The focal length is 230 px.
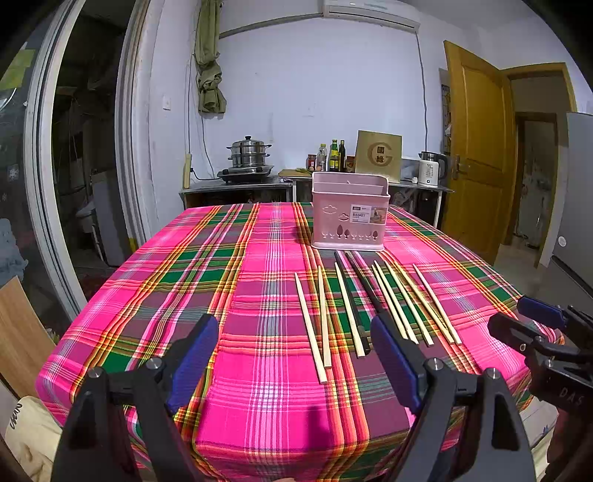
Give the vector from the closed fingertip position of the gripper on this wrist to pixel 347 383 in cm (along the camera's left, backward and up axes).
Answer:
(-4.9, -4.7, -8.0)

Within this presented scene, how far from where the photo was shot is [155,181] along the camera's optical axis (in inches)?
41.29

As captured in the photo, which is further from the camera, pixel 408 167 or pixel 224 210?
pixel 408 167

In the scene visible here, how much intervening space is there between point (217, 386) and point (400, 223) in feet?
1.935

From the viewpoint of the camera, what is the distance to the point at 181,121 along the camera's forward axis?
1.161 m

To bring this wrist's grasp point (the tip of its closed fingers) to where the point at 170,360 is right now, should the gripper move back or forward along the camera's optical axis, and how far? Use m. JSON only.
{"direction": "back", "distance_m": 0.059}

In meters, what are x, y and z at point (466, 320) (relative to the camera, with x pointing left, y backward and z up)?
(-0.232, -0.230, -0.087)

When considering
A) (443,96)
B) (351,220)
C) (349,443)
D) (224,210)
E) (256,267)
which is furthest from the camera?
(443,96)

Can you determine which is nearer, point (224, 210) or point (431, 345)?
point (431, 345)

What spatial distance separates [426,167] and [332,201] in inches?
48.50

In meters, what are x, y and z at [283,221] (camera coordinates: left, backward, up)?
(0.026, -0.596, 0.089)

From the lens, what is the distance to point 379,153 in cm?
119.9

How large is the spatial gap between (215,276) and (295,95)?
167.7cm

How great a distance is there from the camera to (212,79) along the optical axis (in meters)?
1.252

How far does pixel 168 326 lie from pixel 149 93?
127.4cm

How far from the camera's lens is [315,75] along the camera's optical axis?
1.357 m

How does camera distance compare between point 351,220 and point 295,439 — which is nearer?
point 295,439

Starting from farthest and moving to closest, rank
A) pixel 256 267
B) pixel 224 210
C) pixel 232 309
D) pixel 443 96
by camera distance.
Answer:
pixel 443 96 > pixel 224 210 > pixel 256 267 > pixel 232 309

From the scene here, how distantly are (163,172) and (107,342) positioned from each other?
1.200m

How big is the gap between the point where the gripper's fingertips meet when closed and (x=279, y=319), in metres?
0.136

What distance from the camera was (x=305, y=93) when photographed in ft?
4.707

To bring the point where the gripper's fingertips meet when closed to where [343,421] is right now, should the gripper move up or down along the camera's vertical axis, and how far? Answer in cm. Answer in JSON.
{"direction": "down", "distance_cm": 9.7}

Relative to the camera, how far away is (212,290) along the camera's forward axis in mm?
309

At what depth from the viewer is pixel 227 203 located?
4.871ft

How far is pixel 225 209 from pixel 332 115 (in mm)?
1314

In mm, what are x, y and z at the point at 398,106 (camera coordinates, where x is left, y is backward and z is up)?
(-852, -1405, 1195)

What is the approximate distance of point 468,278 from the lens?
1.041 feet
